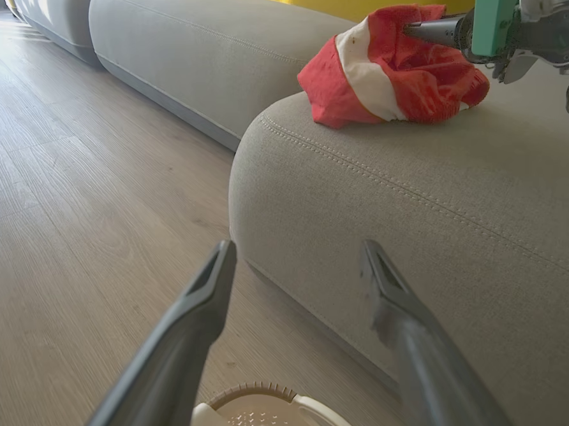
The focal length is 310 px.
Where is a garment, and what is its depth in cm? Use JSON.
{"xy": [380, 76], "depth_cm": 31.7}
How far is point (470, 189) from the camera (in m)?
0.295
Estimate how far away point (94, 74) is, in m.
1.378
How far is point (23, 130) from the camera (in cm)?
95.6
